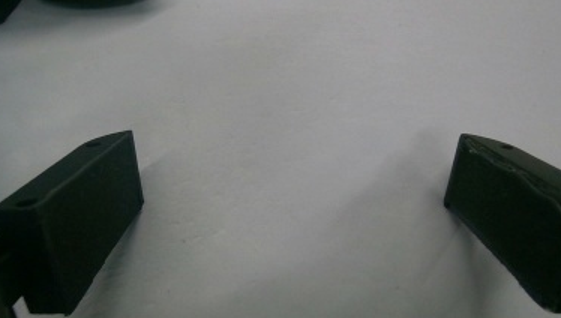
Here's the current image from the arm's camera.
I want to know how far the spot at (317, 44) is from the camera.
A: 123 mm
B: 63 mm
A

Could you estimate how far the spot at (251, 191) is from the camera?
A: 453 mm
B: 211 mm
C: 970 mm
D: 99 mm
D

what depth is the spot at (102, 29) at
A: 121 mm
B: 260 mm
A

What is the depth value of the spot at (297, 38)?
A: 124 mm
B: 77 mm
A

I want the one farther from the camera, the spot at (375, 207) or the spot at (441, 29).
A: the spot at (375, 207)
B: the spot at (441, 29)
B

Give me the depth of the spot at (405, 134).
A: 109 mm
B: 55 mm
A

